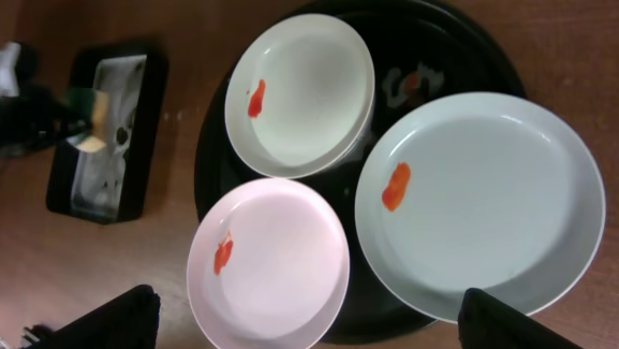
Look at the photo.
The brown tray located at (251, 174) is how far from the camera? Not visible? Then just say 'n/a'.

n/a

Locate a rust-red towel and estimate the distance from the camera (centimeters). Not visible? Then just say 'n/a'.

n/a

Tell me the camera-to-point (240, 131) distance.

42.5 centimeters

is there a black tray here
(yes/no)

yes

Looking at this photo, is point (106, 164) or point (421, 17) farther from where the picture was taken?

point (106, 164)

